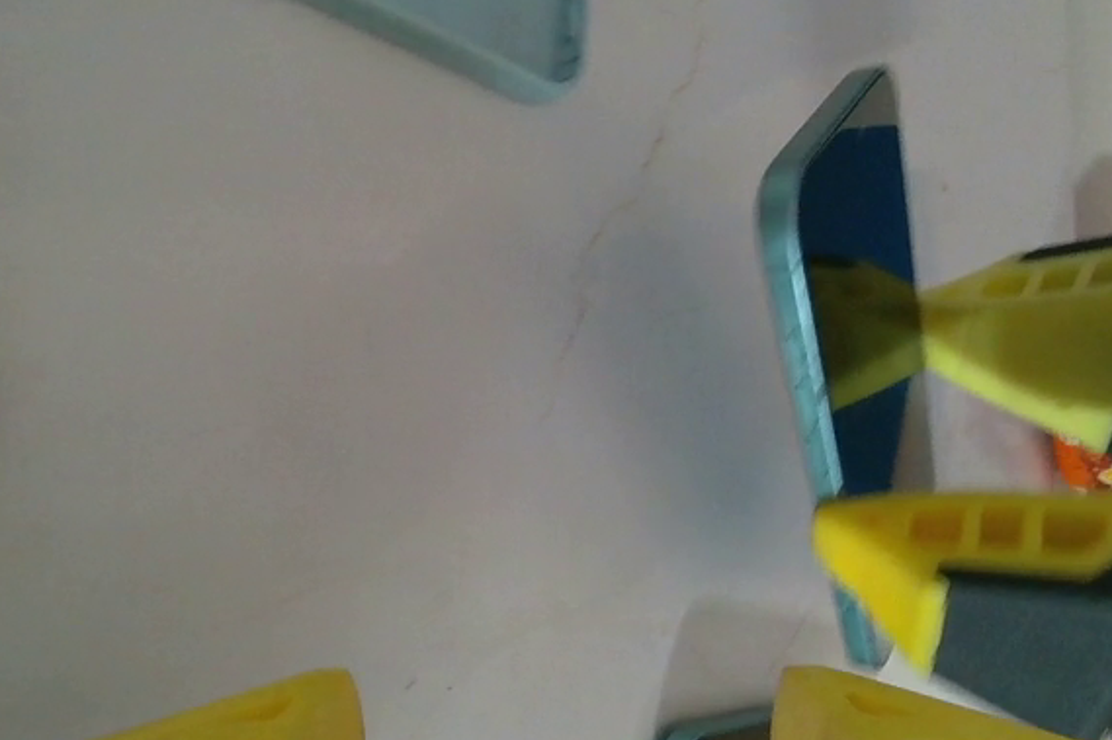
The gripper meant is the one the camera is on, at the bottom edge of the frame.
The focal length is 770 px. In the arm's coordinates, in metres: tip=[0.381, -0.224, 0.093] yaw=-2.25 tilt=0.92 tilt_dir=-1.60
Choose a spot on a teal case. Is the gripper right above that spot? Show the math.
Teal case: pixel (499, 20)
Spot straight below the gripper: (285, 621)
Error right in the picture ≈ 0.049 m
Error up in the picture ≈ 0.136 m
Picture right, in the arm's axes = (cos(yaw), sin(yaw)) = (cos(-2.25), sin(-2.25)) = (-0.628, -0.778)
Picture up, in the arm's axes = (-sin(yaw), cos(yaw)) = (0.778, -0.628)
Move = error right × picture right + error up × picture up = 0.049 × (-0.628, -0.778) + 0.136 × (0.778, -0.628) = (0.075, -0.124) m
Target = tip + move = (0.381, -0.224) + (0.075, -0.124) = (0.456, -0.348) m
Length of the move = √(0.075² + (-0.124)²) = 0.145 m
Lined up (within 0.02 m)? 0.145 ≥ 0.02, so no
